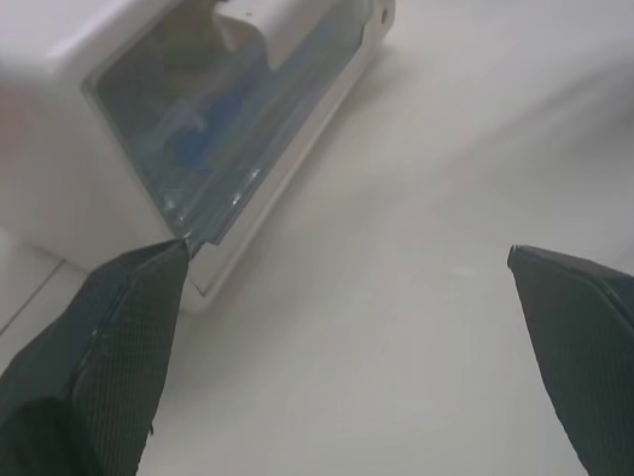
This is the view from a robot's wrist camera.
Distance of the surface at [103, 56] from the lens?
6.1 inches
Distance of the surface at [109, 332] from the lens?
2.6 inches
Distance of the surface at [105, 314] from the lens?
2.6 inches
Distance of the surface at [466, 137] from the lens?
13.9 inches
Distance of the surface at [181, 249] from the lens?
3.9 inches
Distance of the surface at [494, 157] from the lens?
13.3 inches
